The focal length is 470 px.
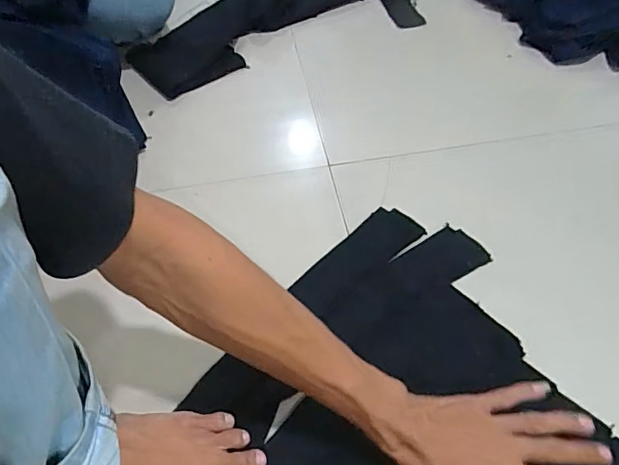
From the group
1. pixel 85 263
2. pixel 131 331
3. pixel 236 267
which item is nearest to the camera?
pixel 85 263

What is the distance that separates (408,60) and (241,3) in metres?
0.301

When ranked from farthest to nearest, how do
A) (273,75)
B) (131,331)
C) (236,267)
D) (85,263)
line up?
1. (273,75)
2. (131,331)
3. (236,267)
4. (85,263)

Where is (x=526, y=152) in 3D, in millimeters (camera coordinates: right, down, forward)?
(268, -102, 638)

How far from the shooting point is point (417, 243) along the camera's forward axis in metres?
0.555

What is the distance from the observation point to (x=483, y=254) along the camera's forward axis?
55.4 cm

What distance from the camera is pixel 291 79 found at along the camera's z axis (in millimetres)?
766

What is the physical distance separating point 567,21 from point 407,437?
2.338 feet

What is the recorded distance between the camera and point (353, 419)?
1.231 ft

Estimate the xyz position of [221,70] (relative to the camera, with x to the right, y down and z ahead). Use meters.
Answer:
(-0.140, -0.253, 0.720)

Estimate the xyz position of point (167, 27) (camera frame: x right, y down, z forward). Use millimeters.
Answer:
(-247, -352, 779)

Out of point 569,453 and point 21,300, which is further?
point 569,453

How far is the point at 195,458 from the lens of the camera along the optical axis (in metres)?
0.396

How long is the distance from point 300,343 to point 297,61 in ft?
1.888

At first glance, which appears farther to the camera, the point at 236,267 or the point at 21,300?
the point at 236,267

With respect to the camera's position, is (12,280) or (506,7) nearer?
(12,280)

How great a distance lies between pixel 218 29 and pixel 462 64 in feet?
1.325

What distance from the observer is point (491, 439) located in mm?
409

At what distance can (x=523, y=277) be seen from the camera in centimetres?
55.8

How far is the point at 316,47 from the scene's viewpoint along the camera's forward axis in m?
0.801

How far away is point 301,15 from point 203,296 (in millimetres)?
646

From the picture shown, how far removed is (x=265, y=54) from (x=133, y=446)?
0.607 metres

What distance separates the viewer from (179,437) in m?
0.403
